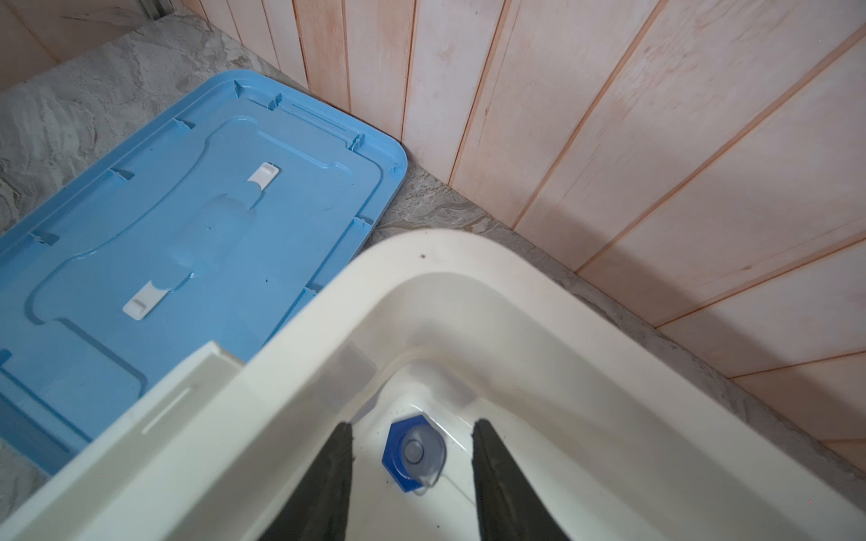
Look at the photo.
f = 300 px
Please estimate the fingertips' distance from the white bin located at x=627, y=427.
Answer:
roughly 61 mm
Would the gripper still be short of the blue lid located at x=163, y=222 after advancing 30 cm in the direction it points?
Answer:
nope
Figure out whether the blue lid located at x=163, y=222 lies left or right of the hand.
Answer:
left
